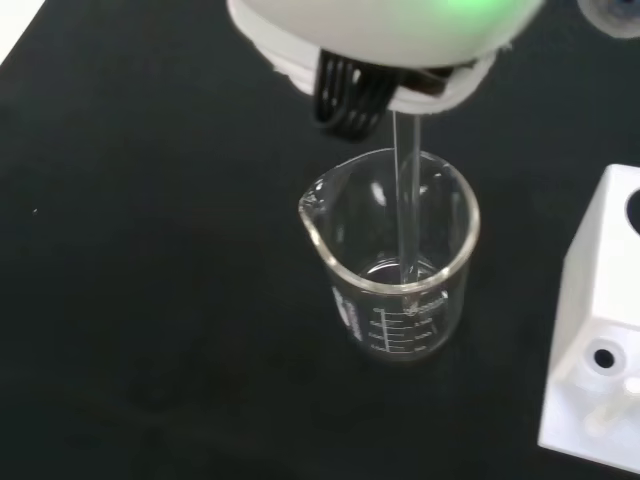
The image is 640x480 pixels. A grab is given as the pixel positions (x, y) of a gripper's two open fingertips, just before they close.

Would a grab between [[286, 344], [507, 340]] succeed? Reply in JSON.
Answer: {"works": false, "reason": "slips"}

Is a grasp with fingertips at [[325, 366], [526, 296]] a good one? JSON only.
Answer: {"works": false, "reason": "slips"}

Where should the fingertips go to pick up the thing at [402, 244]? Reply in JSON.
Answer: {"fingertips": [[289, 254], [492, 242]]}

